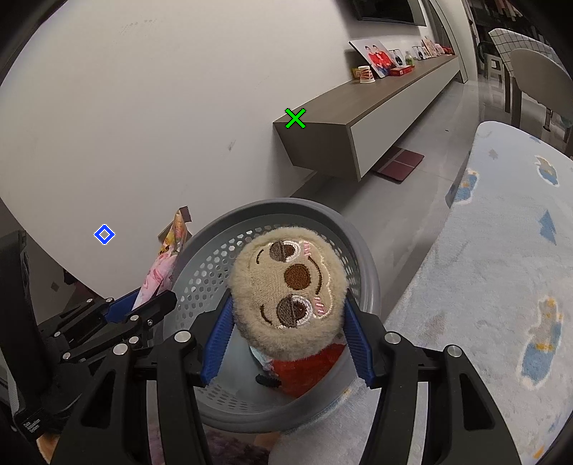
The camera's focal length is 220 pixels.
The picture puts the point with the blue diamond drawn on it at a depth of 19 inches.
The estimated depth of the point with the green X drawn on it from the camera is 26 inches.
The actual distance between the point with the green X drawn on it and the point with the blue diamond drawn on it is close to 28 inches.
